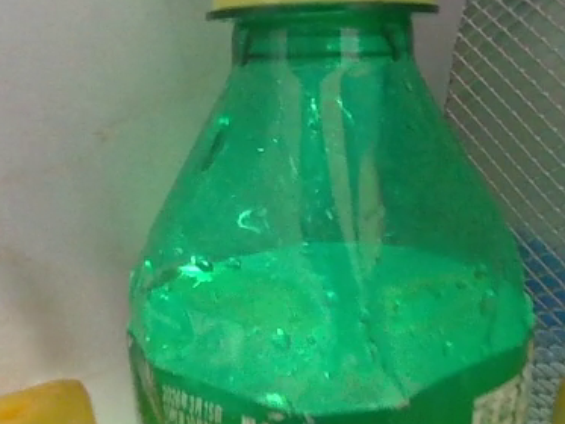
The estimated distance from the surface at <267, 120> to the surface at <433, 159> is 2.2 cm.
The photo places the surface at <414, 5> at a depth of 7.3 cm.
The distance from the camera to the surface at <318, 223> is 7.1 cm.
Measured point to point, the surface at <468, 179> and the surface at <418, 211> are 1.1 cm apart.
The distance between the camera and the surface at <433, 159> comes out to 7.4 cm.
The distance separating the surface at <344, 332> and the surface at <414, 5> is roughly 4.1 cm.
